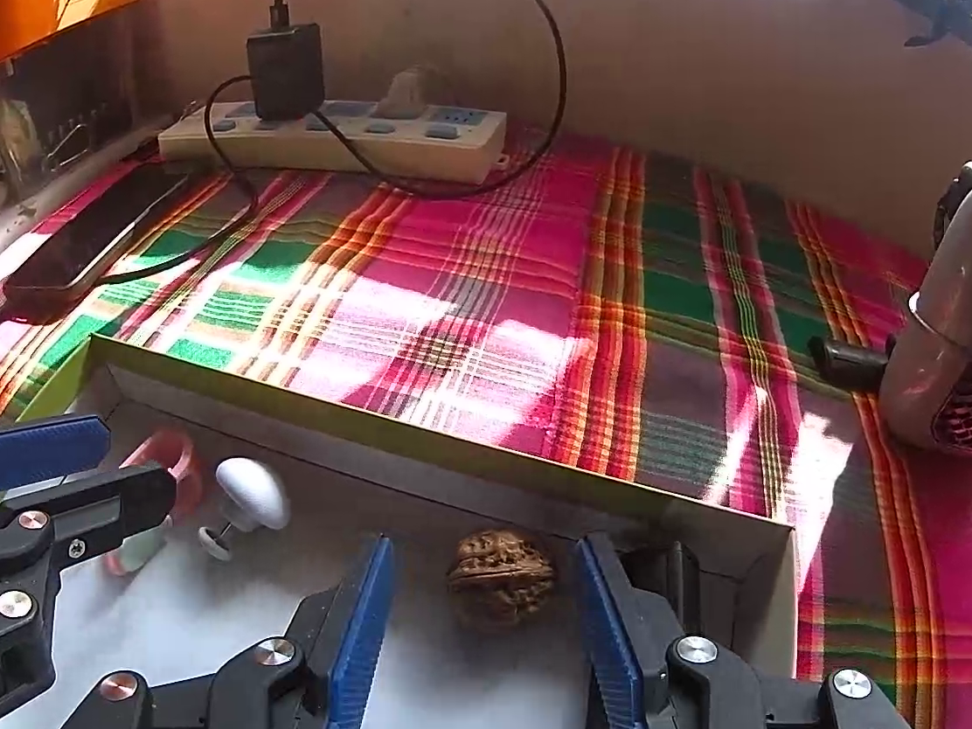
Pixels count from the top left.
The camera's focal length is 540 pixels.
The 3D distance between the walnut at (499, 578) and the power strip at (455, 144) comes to 26 cm.
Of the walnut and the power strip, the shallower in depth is the walnut.
